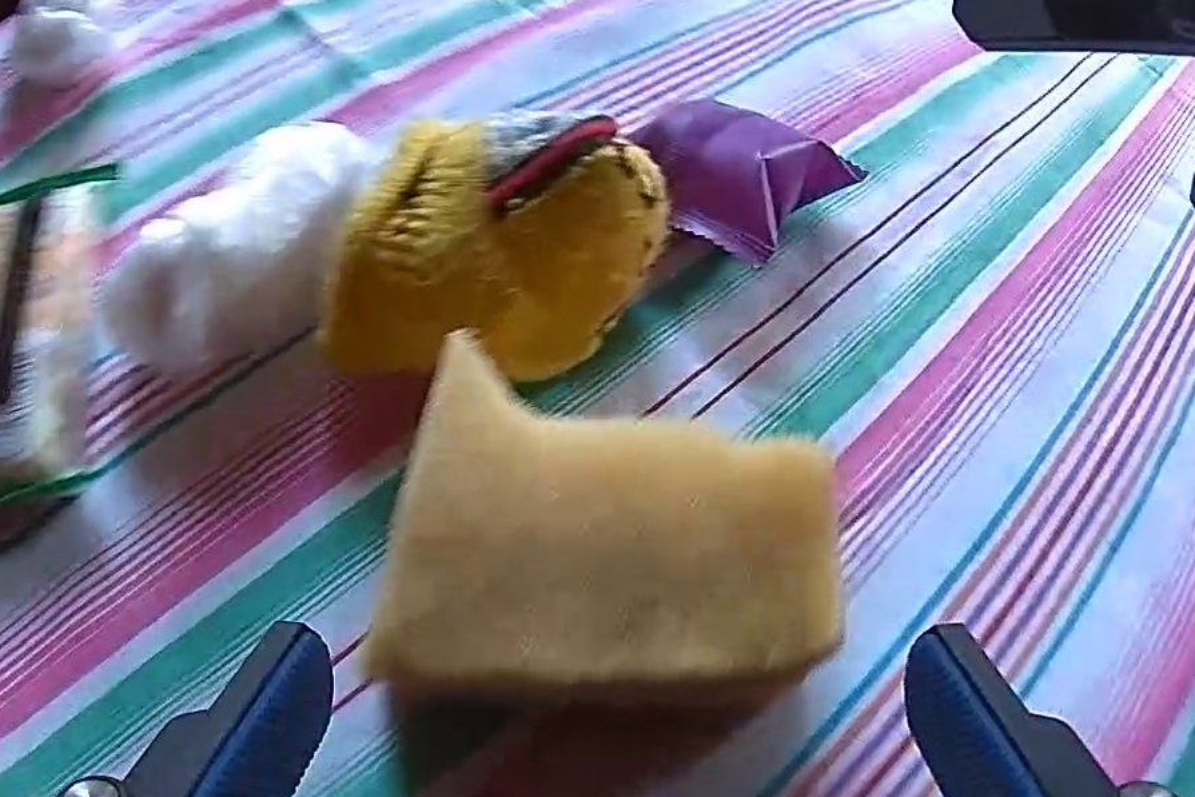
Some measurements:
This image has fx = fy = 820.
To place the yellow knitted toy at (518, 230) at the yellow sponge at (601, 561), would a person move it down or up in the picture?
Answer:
Down.
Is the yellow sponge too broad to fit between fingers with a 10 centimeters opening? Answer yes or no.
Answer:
No.
